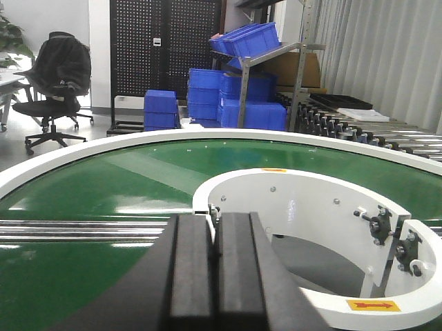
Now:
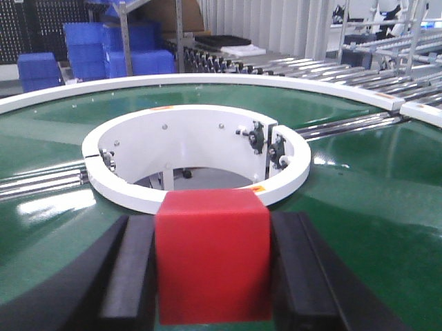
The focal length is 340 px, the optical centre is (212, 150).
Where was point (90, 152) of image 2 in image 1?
[200, 208]
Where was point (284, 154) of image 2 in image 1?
[417, 257]
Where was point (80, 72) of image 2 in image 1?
[195, 112]
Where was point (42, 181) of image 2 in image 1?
[150, 226]
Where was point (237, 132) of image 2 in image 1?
[356, 213]
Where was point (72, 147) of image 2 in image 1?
[181, 194]
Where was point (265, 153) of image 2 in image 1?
[389, 246]
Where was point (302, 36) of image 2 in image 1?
[435, 108]
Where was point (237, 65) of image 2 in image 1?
[354, 130]
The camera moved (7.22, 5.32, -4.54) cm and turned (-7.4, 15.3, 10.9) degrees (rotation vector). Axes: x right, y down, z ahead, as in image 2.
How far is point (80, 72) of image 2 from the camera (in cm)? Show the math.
Match in image 1: (195, 112)
Lens distortion: small
Without the rotation = (195, 112) rotated by (7.4, -15.3, -10.9) degrees = (87, 77)
Parallax in x = 87 - 80 = 7 px, too small to triangulate
Estimated depth ≈ 335.9 cm
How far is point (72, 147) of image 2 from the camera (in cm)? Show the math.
Match in image 1: (181, 194)
Lens distortion: small
Without the rotation = (181, 194) rotated by (7.4, -15.3, -10.9) degrees = (91, 165)
Parallax in x = 91 - 72 = 19 px
Pixels from centre = 91 - 212 = -121 px
Depth = (focal length × move right - pixels from centre × move ahead) / parallax = (340 × 7.22 - (-121) × (-4.54)) / 19 = (2454.8 - 549.34) / 19 = 1905.46 / 19 = 100.3 cm
